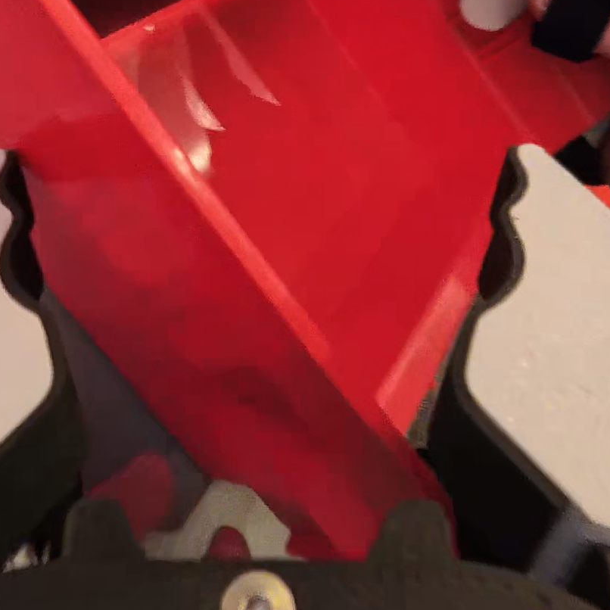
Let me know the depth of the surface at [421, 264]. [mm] 247 millimeters
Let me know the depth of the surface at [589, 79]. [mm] 244 millimeters
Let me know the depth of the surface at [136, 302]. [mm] 139 millimeters
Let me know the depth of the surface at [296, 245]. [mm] 240 millimeters
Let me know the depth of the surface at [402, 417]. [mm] 185 millimeters
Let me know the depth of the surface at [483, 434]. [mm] 72 millimeters
